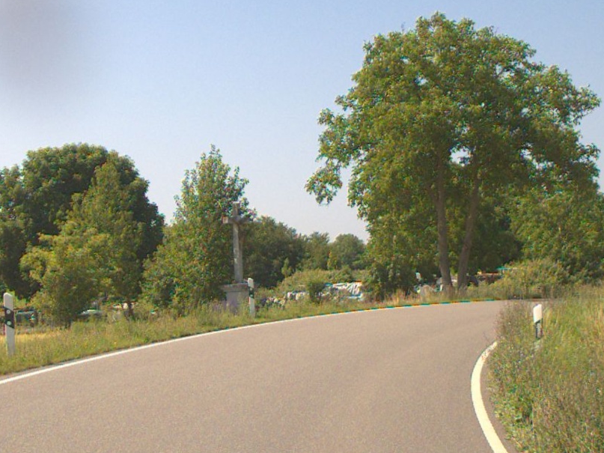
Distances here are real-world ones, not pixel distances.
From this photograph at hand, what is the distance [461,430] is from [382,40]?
4124 centimetres

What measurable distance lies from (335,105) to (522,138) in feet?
26.6

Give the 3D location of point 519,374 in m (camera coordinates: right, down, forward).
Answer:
(2.46, 1.61, 13.83)

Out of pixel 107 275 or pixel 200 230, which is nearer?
pixel 107 275

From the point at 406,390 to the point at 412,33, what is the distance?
42.3m

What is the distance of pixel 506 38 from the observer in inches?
2186

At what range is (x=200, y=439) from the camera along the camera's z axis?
34.4ft

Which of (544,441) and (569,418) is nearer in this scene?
(569,418)

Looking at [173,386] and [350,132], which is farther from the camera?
[350,132]

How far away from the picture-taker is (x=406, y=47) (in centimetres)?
5052

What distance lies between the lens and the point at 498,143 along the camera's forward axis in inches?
1961

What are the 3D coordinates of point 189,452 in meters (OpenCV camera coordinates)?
(-0.92, 1.76, 9.76)

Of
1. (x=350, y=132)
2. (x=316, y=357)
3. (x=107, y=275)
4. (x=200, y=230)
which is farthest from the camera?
(x=350, y=132)

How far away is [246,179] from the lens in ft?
136

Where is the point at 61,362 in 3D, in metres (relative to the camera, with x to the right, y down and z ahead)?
(-3.56, 1.91, 17.73)

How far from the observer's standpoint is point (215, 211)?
135 feet

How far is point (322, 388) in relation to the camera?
1494 cm

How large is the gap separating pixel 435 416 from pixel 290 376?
436 cm

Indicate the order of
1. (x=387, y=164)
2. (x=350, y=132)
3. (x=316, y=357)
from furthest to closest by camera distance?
(x=350, y=132) → (x=387, y=164) → (x=316, y=357)

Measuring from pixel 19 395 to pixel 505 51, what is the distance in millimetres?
44905

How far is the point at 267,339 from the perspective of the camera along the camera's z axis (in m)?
23.4

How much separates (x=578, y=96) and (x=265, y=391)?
40.5 metres

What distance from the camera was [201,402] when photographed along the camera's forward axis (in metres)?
13.2
